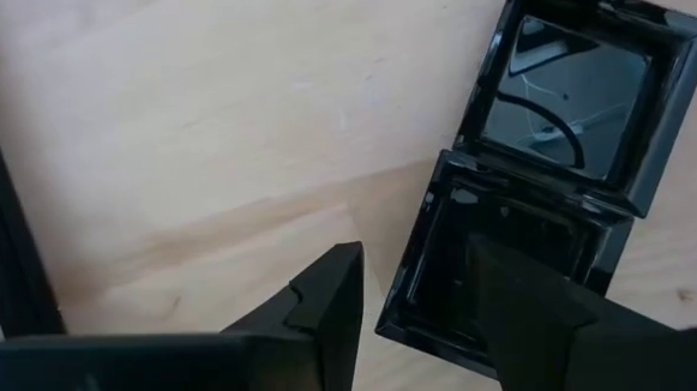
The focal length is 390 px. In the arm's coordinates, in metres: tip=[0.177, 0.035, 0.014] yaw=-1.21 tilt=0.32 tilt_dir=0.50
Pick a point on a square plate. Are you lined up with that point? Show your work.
Square plate: at (450, 247)
Where the gripper would land: (408, 235)
Error right in the image: about 0.015 m
Error up in the image: about -0.006 m
Image right, in the arm's axes = (cos(yaw), sin(yaw)) = (cos(-1.21), sin(-1.21)) = (0.353, -0.936)
Image up, in the arm's axes = (-sin(yaw), cos(yaw)) = (0.936, 0.353)
Move = error right * image right + error up * image up = 0.015 * (0.353, -0.936) + (-0.006) * (0.936, 0.353) = (0.000, -0.016) m
Goal = tip + move = (0.177, 0.035) + (0.000, -0.016) = (0.177, 0.019) m
Length of the move = sqrt(0.000^2 + (-0.016)^2) = 0.016 m
Lined up (within 0.02 m)? 0.016 < 0.02, so yes
